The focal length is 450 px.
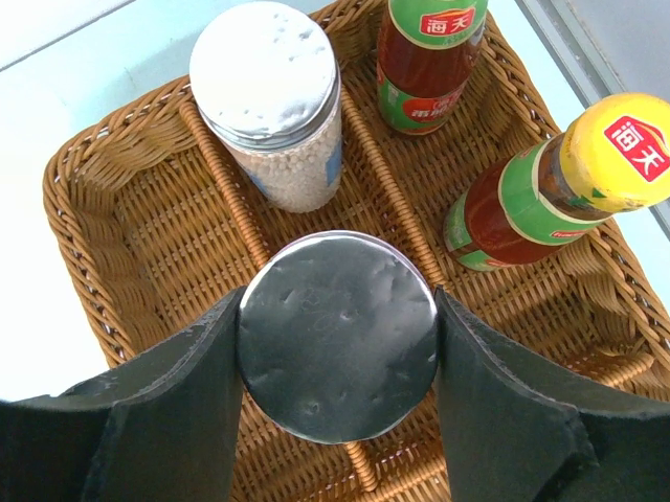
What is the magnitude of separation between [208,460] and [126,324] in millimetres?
208

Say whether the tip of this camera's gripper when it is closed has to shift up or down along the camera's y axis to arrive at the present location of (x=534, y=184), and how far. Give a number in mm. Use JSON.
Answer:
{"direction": "up", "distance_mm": 40}

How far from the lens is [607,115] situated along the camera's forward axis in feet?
0.40

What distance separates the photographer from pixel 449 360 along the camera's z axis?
0.11 metres

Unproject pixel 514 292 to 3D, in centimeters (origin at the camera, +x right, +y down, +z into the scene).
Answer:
(12.2, 2.8, 30.4)

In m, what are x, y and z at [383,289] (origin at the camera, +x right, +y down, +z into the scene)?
(0.013, 0.010, 0.120)

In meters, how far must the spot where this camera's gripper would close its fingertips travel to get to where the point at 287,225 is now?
0.18

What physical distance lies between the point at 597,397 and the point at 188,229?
29.3 centimetres

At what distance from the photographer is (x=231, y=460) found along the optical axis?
11.0 centimetres

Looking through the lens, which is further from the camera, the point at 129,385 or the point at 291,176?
the point at 291,176

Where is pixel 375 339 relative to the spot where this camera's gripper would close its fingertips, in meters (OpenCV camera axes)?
(0.009, 0.006, -0.030)

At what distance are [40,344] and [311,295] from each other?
30.1 centimetres

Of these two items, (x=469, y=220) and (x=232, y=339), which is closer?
(x=232, y=339)

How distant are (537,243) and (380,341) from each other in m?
0.10

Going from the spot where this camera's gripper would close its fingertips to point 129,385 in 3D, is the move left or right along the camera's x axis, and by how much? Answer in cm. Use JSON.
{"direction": "left", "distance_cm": 3.7}

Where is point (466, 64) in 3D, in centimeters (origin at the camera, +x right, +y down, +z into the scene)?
(6.4, -9.1, 21.9)

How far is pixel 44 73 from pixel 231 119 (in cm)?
27.6

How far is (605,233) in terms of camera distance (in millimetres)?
253

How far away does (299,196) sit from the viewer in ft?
0.86

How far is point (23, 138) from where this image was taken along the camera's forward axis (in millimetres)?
349

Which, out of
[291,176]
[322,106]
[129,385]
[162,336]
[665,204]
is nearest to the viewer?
[129,385]

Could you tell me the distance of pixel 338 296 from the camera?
12.0 cm

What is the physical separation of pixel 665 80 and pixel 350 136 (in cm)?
24.7

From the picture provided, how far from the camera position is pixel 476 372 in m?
0.09

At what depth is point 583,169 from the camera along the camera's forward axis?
0.12 meters

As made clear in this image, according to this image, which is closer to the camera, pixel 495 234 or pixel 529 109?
pixel 495 234

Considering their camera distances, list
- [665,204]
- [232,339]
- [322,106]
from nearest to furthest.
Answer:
[232,339] < [322,106] < [665,204]
